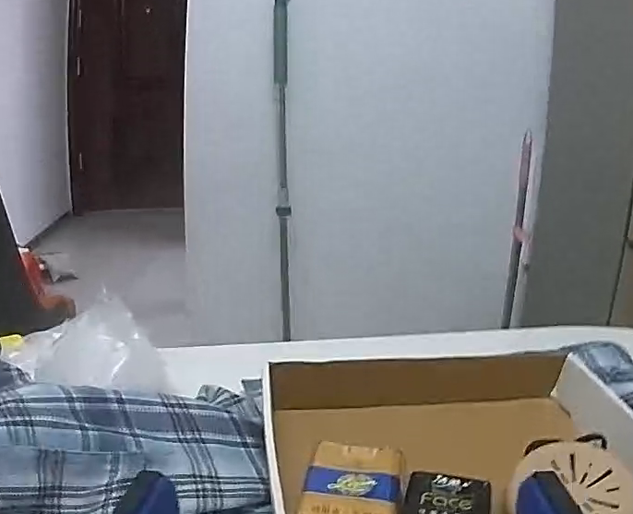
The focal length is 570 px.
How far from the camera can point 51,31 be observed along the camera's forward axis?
3336 millimetres

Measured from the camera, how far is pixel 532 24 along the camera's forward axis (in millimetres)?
1356

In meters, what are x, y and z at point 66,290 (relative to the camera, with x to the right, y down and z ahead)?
(-1.253, 0.139, 2.652)

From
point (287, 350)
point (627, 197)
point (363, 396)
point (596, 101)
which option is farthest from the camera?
point (596, 101)

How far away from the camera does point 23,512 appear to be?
240 millimetres

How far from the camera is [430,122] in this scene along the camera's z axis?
4.657 ft

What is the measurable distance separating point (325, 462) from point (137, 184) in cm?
395.6

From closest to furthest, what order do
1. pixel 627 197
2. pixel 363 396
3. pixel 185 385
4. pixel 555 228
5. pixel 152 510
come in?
pixel 152 510
pixel 363 396
pixel 185 385
pixel 627 197
pixel 555 228

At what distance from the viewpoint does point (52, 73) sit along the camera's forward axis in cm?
345.8

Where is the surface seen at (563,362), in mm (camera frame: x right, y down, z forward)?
(194, 79, 410)

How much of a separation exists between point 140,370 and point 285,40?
1115 mm

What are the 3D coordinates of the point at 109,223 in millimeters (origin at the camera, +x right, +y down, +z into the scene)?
(-1440, -256, 3771)

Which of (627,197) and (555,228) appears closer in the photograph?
(627,197)

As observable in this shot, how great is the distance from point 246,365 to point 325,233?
3.334 feet

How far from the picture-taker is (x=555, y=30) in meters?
1.347

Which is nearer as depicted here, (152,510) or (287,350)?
(152,510)

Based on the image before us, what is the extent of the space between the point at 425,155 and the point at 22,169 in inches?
105.21

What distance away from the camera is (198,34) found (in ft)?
4.295

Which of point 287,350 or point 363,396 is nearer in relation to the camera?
point 363,396

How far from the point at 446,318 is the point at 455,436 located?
1.236 metres

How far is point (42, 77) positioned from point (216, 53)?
2.625 m

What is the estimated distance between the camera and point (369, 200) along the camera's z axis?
1466 mm

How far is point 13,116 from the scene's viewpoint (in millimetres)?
2910
